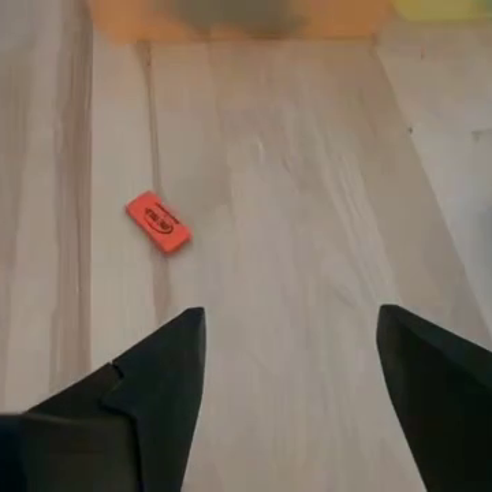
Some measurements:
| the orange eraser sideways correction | 7 centimetres left |
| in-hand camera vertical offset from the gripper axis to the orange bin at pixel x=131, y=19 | 10 centimetres up |
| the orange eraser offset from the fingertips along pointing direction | 18 centimetres |
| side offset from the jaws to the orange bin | 10 centimetres left |
